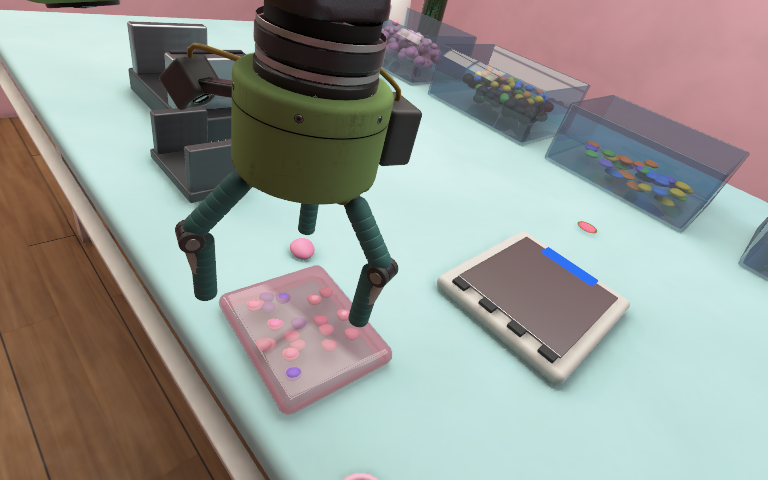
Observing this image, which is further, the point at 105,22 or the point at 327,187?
the point at 105,22

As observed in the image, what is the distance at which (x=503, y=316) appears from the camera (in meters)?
0.600

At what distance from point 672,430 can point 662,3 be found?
2.274 metres

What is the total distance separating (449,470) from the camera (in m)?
0.436

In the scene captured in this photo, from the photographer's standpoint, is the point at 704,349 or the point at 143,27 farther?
the point at 143,27

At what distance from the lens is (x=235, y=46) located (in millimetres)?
1351

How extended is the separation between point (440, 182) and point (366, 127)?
741mm

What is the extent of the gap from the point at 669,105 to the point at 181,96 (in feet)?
8.296

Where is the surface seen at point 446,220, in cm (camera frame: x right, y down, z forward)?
(11.9, -3.7, 81.3)

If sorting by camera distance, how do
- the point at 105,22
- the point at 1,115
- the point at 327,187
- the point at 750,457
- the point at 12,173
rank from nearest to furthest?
the point at 327,187 → the point at 750,457 → the point at 105,22 → the point at 12,173 → the point at 1,115

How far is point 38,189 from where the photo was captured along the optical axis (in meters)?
1.722

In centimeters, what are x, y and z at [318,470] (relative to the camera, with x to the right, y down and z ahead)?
(-6.3, 22.0, 40.8)

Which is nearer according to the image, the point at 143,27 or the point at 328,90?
the point at 328,90

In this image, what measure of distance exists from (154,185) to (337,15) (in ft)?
2.054

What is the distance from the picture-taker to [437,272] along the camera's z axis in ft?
2.243

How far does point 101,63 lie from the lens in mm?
1026

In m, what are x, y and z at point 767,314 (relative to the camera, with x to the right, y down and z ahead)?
(0.724, 0.141, 0.804)

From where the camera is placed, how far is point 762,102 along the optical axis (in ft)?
6.251

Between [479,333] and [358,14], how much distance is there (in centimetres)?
49.0

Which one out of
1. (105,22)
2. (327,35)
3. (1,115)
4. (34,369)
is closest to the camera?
(327,35)

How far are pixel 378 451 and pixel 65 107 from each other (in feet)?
2.853

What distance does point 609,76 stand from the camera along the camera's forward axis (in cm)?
230.7

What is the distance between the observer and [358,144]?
0.685ft
